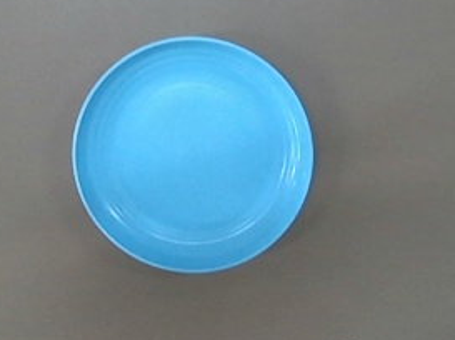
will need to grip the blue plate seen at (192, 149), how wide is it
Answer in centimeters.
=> Somewhere near 19.8 centimeters.
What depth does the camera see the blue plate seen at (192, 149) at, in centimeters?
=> Its depth is about 54.9 centimeters.
